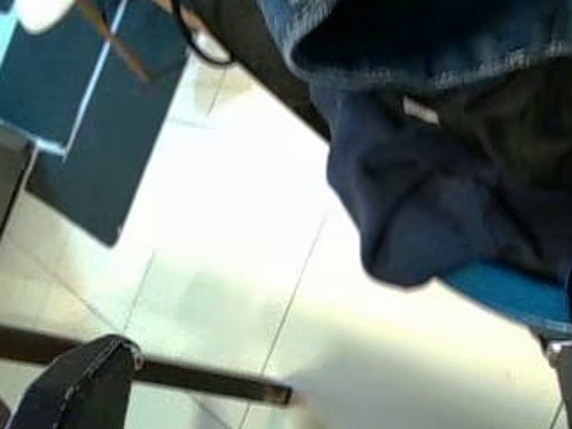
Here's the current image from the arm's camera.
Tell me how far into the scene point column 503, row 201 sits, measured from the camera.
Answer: ~255 millimetres
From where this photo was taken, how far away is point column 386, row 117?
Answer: ~287 millimetres
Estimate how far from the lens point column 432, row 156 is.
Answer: ~276 millimetres
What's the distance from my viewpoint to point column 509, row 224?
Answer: ~254 millimetres
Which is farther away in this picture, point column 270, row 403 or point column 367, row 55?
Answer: point column 270, row 403
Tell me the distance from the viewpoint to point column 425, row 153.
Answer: ~277 millimetres
